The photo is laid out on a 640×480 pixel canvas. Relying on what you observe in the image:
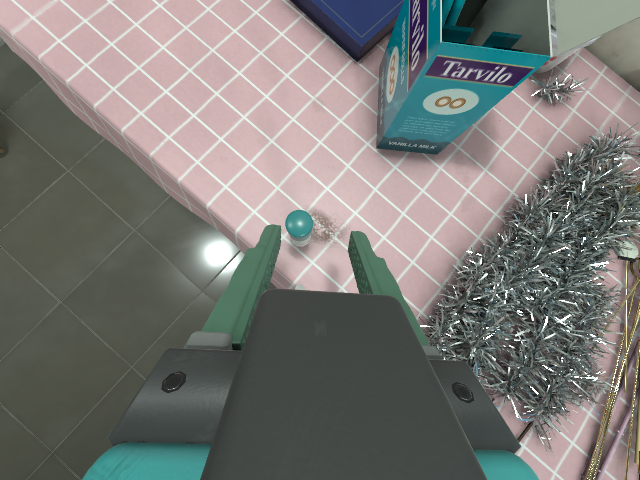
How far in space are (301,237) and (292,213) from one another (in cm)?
2.3

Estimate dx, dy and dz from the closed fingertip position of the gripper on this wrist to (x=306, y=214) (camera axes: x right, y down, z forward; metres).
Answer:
(-0.009, -0.021, 0.033)

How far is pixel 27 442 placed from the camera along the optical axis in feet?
2.892

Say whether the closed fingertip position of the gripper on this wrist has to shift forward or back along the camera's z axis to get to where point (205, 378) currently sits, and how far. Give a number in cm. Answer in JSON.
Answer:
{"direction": "back", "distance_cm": 11.6}

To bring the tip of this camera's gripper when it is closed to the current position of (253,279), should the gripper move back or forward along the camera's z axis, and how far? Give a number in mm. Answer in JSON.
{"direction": "back", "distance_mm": 66}

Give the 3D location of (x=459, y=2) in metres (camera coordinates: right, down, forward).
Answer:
(0.136, -0.232, 0.223)

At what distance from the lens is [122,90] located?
30.4cm

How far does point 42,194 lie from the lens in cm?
99.4

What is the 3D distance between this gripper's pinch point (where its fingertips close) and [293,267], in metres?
0.132

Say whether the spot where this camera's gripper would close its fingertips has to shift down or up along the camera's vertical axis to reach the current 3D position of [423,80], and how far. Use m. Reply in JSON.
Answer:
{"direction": "up", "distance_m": 0.140}

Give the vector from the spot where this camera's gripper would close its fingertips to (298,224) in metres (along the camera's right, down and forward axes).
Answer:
(-0.015, -0.012, 0.032)

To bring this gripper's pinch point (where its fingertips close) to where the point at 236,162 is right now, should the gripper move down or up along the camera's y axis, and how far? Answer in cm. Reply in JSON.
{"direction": "up", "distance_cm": 10.2}

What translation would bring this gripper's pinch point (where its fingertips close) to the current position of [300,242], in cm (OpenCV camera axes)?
(-1.8, 0.4, 7.7)

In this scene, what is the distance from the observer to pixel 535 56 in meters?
0.174

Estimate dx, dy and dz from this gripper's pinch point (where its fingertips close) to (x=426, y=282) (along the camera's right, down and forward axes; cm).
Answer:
(14.4, 5.7, 13.3)

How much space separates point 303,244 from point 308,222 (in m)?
0.075

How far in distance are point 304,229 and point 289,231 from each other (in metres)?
0.013

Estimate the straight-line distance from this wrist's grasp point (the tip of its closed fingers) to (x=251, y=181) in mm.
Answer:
176

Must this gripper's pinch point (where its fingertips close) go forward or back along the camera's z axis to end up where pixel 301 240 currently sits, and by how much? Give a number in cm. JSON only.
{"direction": "forward", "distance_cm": 5.8}

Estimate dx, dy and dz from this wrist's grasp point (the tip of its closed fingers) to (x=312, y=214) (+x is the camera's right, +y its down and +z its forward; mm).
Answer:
(-6, -32, 132)
